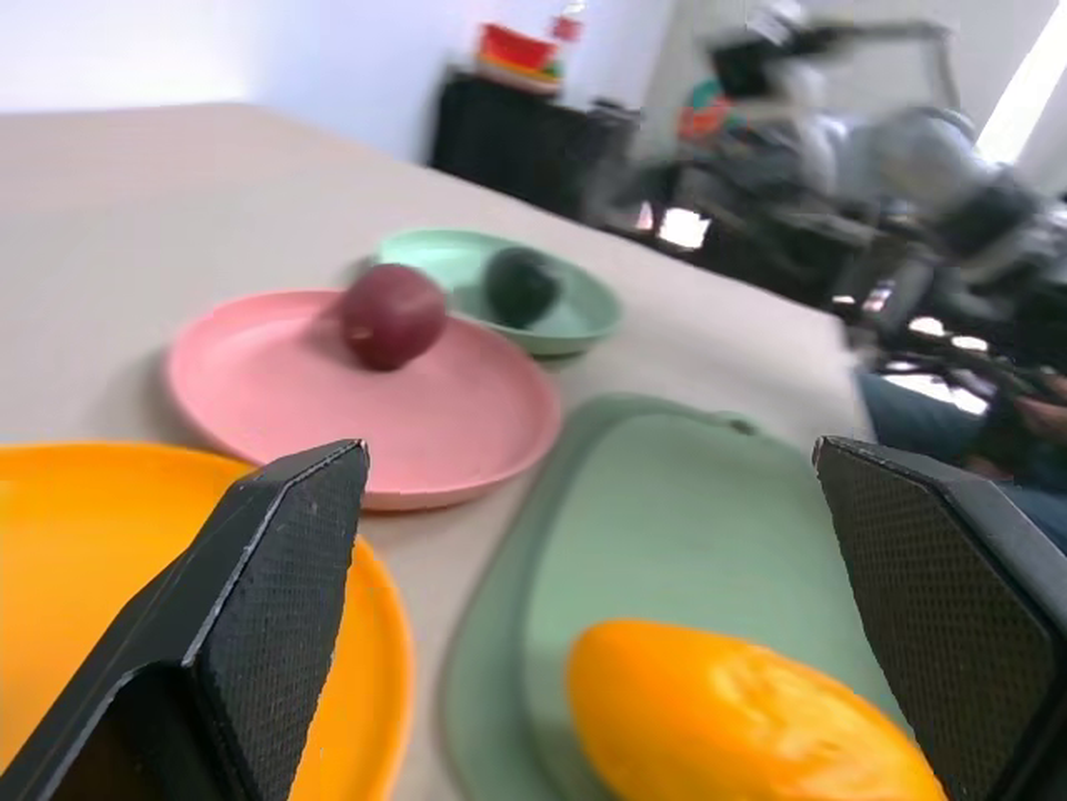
**Question:** how wide the red fruit is in cm? Roughly is fine.
**Answer:** 6 cm.

**Question:** Can you tell how far the pale green plate is from the camera in cm? Roughly is fine.
**Answer:** 51 cm.

**Question:** how far away is the pale green plate from the mango
In cm, please. Roughly is fine.
**Answer:** 38 cm.

**Question:** Estimate how far from the lens the mango is. In cm, please. Roughly is fine.
**Answer:** 17 cm.

**Question:** Need the farther of the dark green avocado toy and the red fruit from the camera.
**Answer:** The dark green avocado toy.

